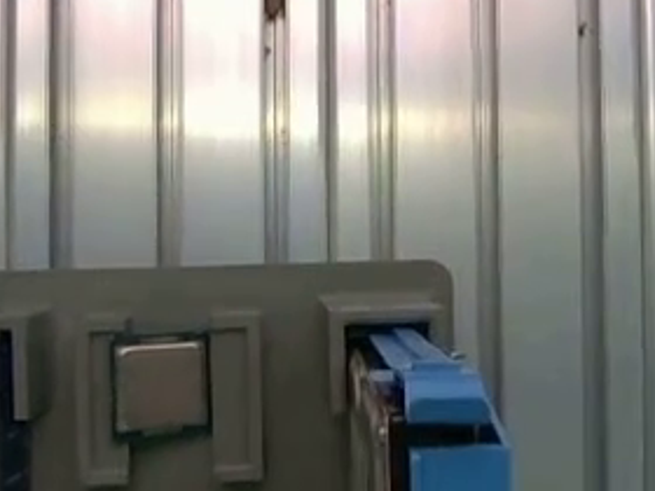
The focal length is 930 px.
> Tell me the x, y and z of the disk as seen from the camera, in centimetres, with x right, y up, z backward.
(2.0, -5.5, -18.7)
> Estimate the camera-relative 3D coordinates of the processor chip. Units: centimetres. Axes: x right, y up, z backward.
(-6.2, -6.1, -32.6)
